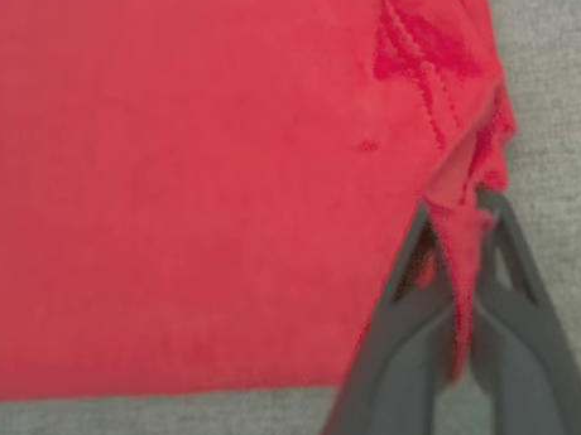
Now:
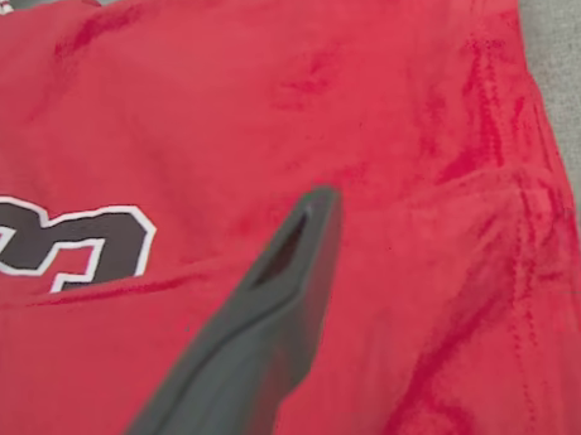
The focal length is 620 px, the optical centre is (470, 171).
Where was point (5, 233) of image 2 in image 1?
out of view
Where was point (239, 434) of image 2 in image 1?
on the gripper
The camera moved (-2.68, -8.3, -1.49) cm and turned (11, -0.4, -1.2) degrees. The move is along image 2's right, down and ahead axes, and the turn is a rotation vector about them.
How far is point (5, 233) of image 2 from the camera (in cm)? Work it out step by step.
Match in image 1: out of view, so can't triangulate
Depth by eye ≈ 21.4 cm
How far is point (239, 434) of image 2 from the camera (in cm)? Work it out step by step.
Match in image 1: it moves with the camera, so can't triangulate
Depth by eye ≈ 6.7 cm
